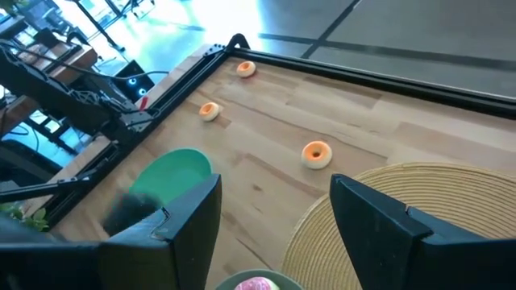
Would pushing the woven disc toward the gripper mean moving it leftward in the camera's view?
Answer:
Yes.
From the wrist camera's view, if the gripper slides right, is it moving toward or away from the woven disc?
Answer:
Toward.
